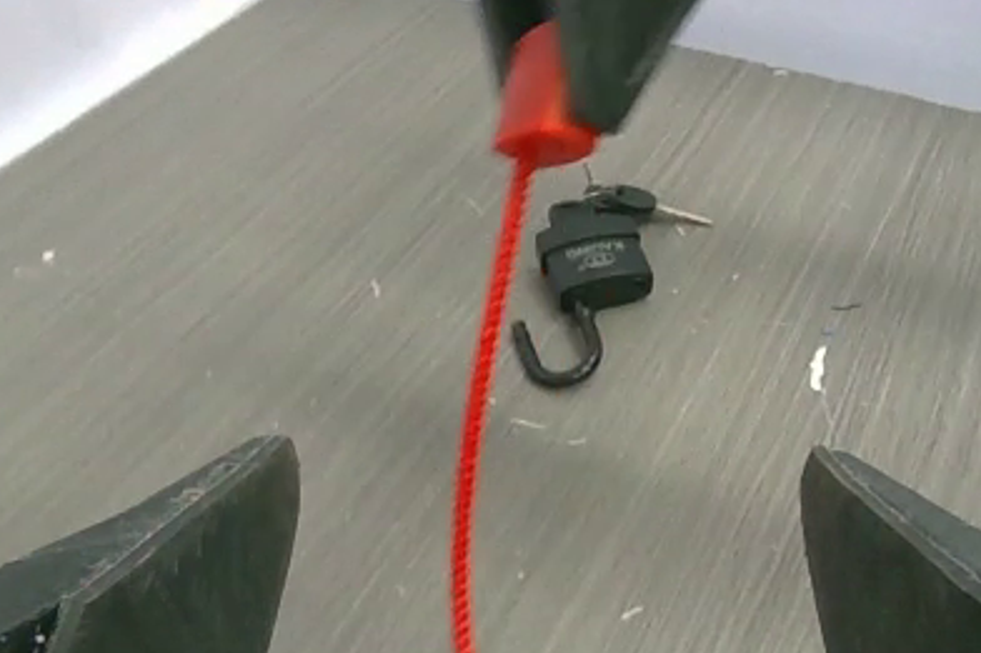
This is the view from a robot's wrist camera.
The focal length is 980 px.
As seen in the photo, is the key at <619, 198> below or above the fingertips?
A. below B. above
B.

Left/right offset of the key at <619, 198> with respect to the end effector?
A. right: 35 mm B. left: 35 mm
A.

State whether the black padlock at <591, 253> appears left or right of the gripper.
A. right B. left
A.

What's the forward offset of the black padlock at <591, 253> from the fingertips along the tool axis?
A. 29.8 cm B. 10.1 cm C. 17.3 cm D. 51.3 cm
A.

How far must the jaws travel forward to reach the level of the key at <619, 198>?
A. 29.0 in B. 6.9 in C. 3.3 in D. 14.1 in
D.

